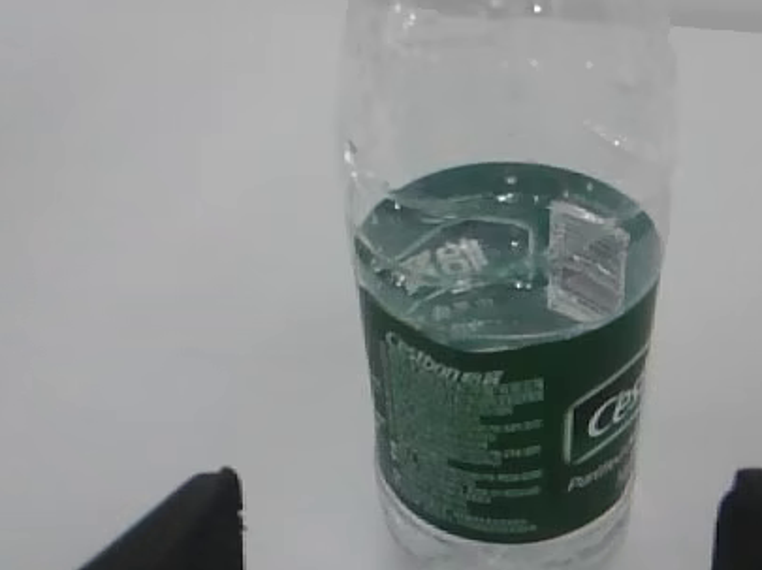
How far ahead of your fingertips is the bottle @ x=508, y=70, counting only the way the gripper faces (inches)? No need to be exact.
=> Around 12 inches to go.
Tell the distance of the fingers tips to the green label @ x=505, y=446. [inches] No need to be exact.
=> Looks like 2 inches.
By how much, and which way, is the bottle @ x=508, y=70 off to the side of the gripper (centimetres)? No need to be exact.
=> Maybe 2 centimetres to the right.
